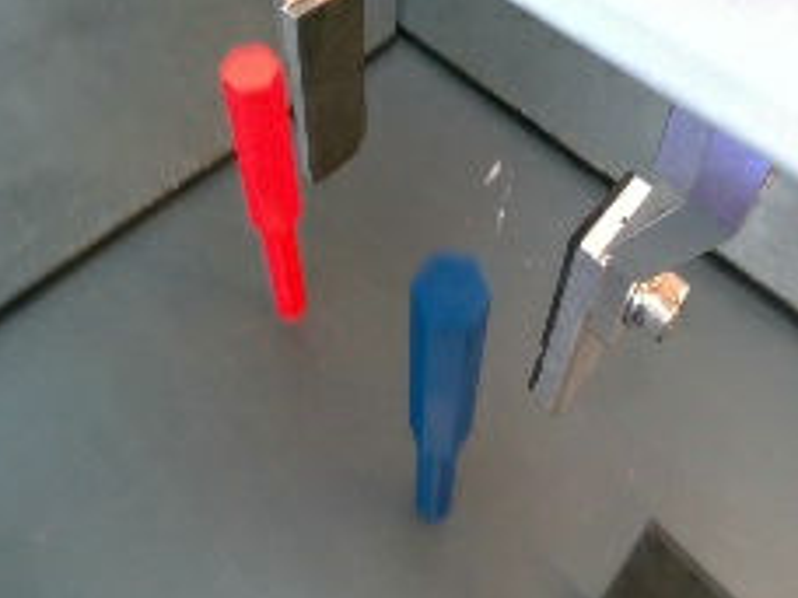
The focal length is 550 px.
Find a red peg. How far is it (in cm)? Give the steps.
Position in the image: (253, 78)
Opposite edges: (243, 187), (295, 179)
Size in the image = √((295 - 243)² + (187 - 179)²) = 53 px
Real size ≈ 2.1 cm
Distance from the camera = focal length · real size / size in the image = 550 · 2.1 / 53 = 21.8 cm
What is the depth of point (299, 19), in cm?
11.6
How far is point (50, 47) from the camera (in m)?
0.276
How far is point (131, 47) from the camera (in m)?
0.296
